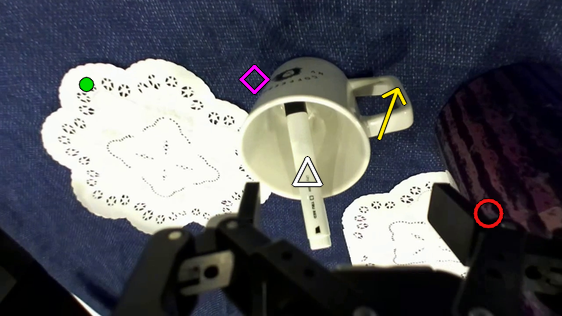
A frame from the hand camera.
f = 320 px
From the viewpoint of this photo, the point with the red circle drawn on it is 207 millimetres away.
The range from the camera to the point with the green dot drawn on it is 306 millimetres.
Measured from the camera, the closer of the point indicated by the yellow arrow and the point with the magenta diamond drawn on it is the point indicated by the yellow arrow.
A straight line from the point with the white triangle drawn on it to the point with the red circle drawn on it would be 123 millimetres long.
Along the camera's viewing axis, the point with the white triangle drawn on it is 248 millimetres out.
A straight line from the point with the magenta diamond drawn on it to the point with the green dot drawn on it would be 162 millimetres long.
